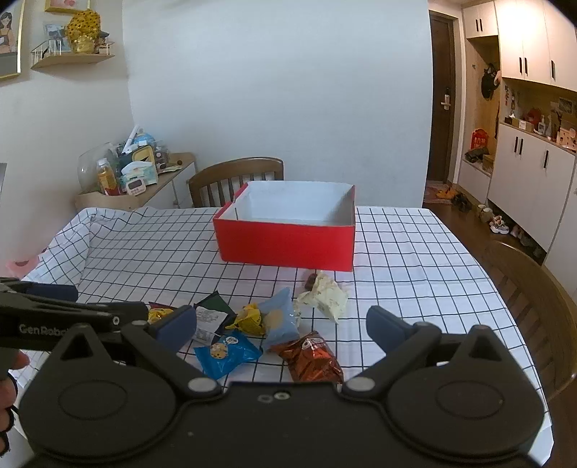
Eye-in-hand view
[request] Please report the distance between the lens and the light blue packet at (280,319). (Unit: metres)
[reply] Roughly 0.377 metres.
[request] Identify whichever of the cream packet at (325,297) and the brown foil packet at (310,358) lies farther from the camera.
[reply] The cream packet is further.
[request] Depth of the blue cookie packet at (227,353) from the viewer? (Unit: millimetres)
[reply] About 342 millimetres from the camera.
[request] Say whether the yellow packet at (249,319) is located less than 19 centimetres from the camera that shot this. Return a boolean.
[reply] False
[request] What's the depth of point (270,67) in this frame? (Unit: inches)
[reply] 42.6 inches, roughly.
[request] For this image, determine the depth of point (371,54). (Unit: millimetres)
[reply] The depth is 1000 millimetres.
